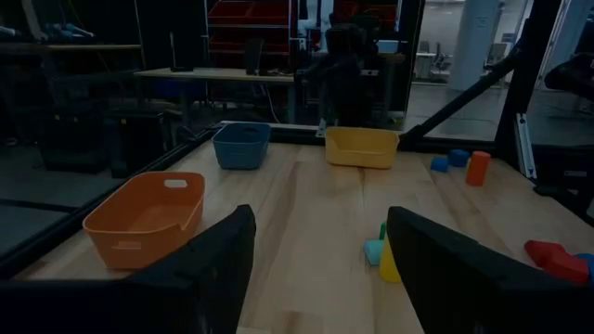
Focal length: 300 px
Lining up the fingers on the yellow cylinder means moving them 0.086 m to the right and 0.160 m down.
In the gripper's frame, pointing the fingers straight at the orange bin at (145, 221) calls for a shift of 0.225 m to the left and 0.153 m down.
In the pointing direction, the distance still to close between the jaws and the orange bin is 0.270 m.
